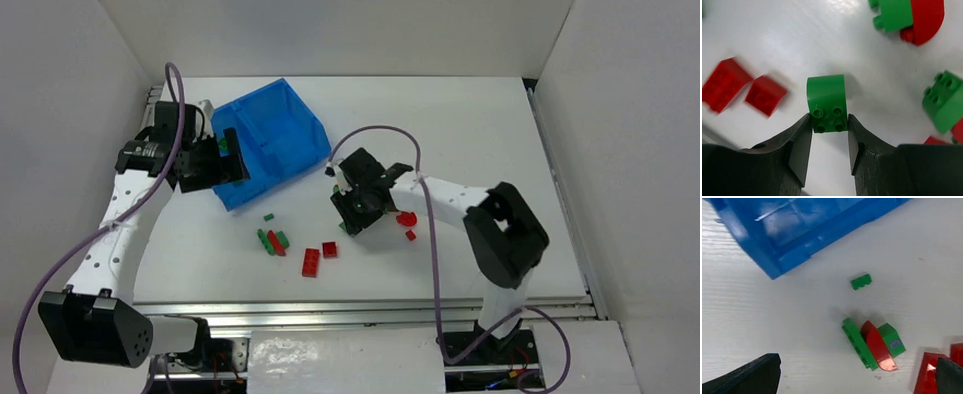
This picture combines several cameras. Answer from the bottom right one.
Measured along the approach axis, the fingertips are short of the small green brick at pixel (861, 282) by 173 mm.
